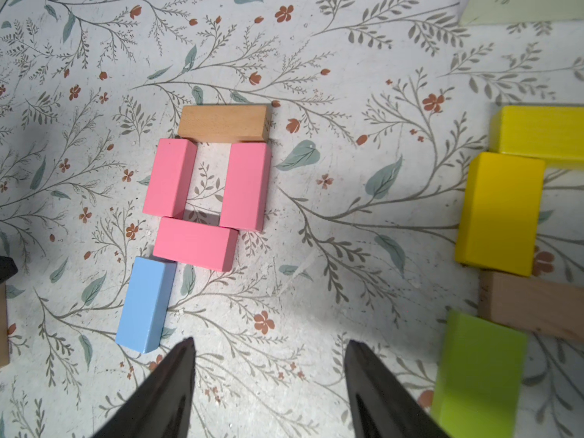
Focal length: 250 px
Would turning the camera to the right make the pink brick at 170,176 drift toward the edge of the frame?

Yes

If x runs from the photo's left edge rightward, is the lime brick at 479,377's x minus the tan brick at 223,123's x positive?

Yes

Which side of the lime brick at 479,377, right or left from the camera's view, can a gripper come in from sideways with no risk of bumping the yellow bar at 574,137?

Left

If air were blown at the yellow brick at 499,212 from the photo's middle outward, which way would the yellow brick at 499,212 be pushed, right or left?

Right

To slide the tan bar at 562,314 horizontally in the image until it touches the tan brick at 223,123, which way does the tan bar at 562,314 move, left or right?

Left

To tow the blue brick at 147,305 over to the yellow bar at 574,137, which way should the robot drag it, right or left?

Right

